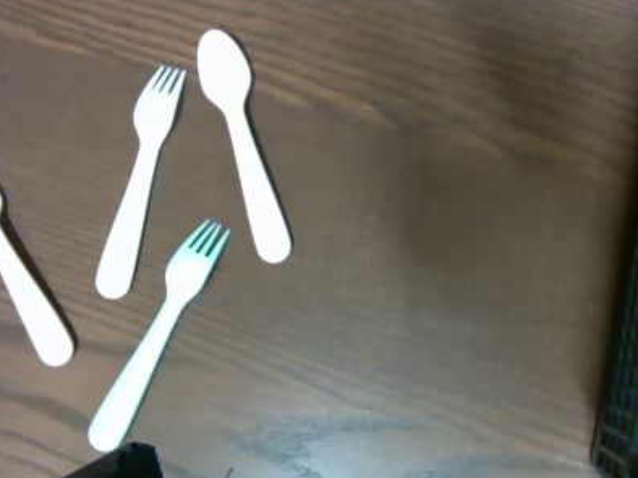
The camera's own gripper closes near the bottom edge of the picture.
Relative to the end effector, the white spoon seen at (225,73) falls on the left.
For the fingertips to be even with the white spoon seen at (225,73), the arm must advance 306 mm.
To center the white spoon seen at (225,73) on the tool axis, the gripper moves 109 mm left and 47 mm up.
